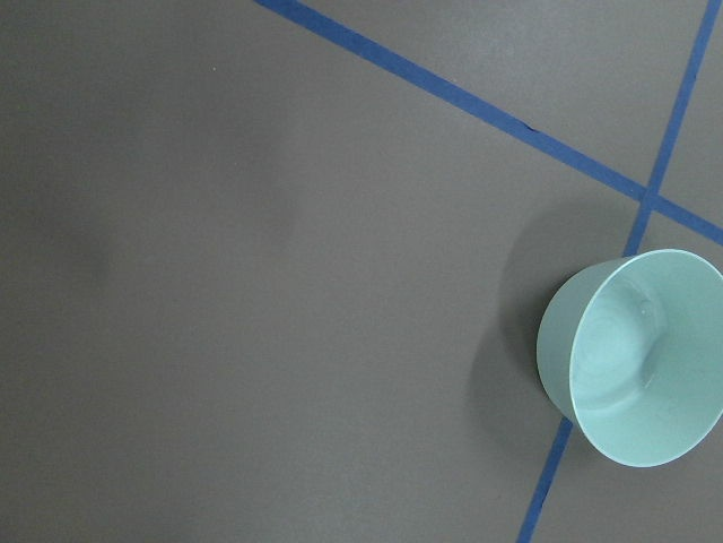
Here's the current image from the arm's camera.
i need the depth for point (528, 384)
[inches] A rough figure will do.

12 in

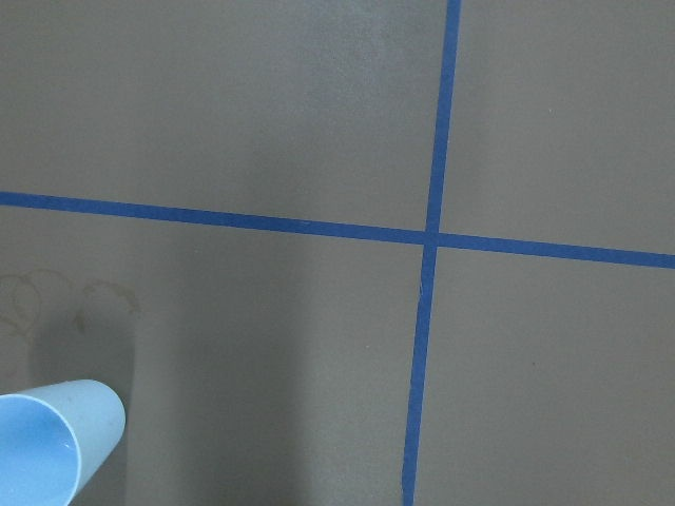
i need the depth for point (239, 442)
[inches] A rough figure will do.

14 in

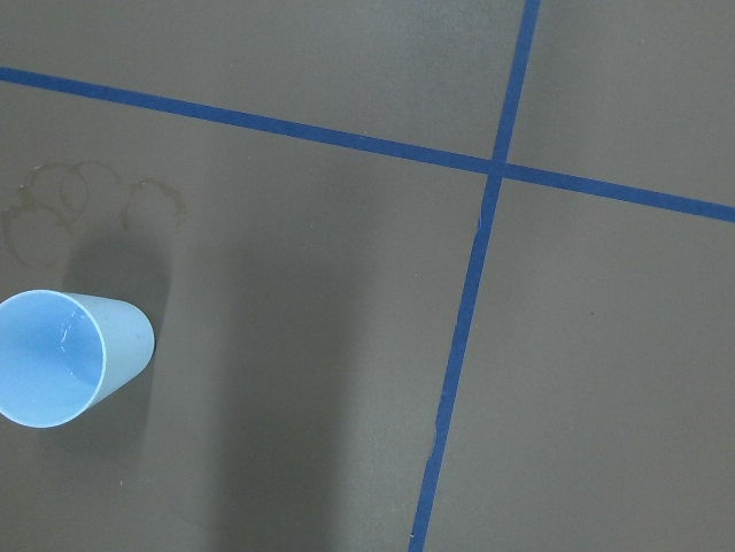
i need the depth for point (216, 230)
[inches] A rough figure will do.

15 in

